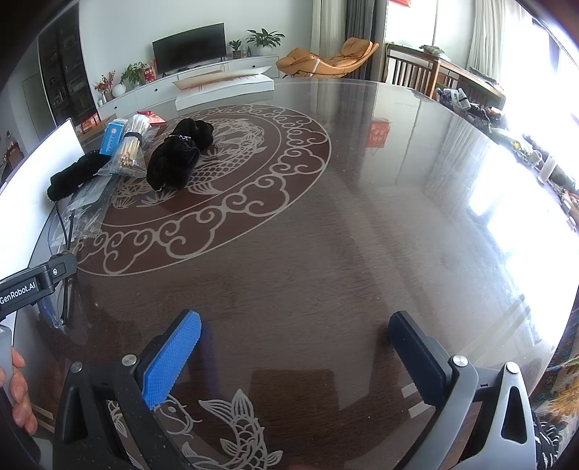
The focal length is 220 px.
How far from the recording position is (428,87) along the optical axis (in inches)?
49.78

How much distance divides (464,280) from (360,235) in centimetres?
8.6

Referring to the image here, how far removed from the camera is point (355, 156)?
21.0cm

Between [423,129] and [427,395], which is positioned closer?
[427,395]

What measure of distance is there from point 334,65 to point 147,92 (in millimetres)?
2153

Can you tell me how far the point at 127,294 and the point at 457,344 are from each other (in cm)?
21.7

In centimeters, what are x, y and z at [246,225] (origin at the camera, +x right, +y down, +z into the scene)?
(-3.2, -1.6, 15.4)

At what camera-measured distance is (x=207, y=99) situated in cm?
34.8

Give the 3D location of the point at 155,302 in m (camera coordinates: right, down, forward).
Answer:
(-0.086, 0.034, 0.118)

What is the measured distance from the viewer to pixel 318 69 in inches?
56.21

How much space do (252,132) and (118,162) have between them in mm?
165

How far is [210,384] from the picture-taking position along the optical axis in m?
0.092

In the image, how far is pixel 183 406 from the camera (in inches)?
3.28

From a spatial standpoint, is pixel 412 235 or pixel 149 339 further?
pixel 412 235

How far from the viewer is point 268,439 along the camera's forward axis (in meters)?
0.077

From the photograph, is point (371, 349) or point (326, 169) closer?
point (371, 349)

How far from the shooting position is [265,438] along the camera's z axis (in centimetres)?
7.7

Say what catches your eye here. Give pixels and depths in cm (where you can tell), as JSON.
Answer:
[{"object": "dark glass table", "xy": [362, 235]}, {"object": "flat white box", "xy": [224, 85], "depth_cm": 35.0}]
